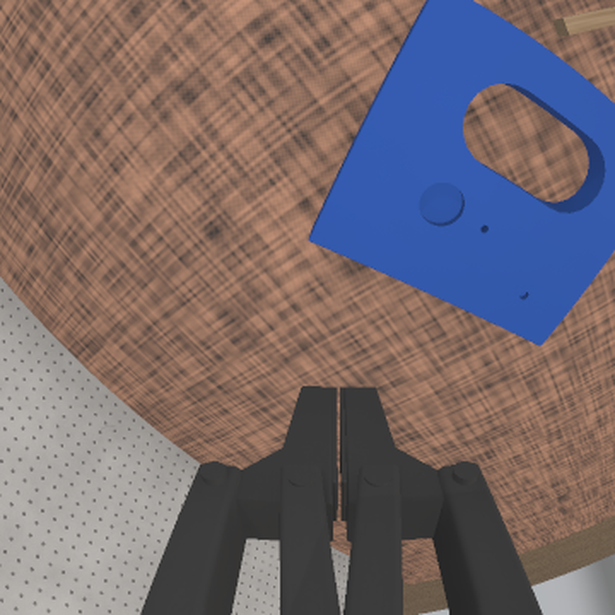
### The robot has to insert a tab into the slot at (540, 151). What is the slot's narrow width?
4cm

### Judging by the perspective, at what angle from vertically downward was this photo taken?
34 degrees

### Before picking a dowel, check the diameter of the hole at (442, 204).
2cm

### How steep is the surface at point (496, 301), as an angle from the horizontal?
0 degrees

